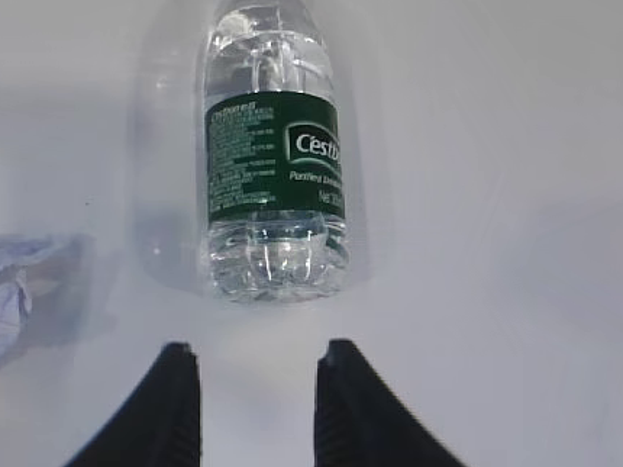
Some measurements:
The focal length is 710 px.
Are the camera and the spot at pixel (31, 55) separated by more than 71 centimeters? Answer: no
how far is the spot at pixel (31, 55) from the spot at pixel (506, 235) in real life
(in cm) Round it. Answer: 25 centimeters
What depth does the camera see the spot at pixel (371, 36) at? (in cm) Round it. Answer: 38 centimeters
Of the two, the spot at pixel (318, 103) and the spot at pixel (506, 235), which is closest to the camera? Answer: the spot at pixel (318, 103)
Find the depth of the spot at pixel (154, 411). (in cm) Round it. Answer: 9 centimeters
